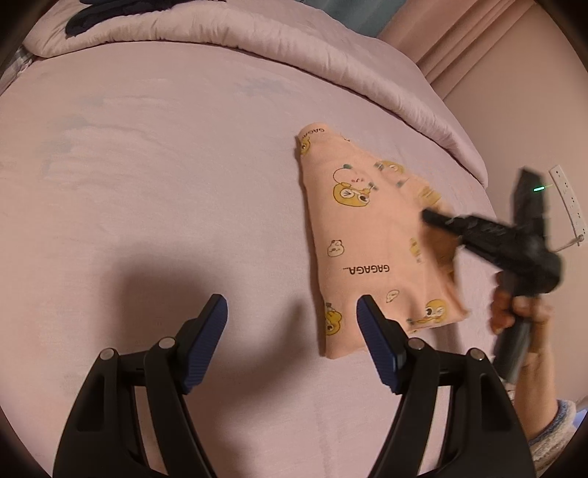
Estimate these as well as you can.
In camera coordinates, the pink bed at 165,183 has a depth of 15.4 centimeters.
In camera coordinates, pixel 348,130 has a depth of 30.7 centimeters.
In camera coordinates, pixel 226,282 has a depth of 14.7 centimeters.
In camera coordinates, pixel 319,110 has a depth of 29.9 centimeters.
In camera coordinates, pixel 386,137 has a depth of 35.9 centimeters.
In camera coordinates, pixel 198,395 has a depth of 10.4 centimeters.
